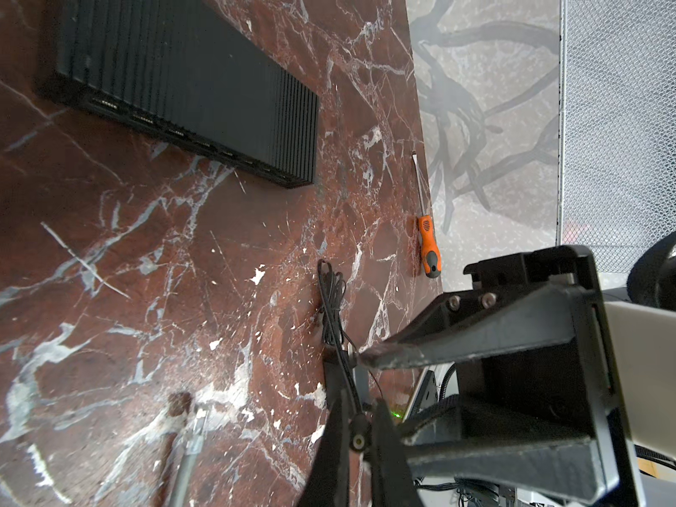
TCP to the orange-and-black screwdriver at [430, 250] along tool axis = 36.2 cm
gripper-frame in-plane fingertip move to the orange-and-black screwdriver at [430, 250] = right: 12.1 cm, then down: 12.2 cm
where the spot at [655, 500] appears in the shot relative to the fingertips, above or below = below
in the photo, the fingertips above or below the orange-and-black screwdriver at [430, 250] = below
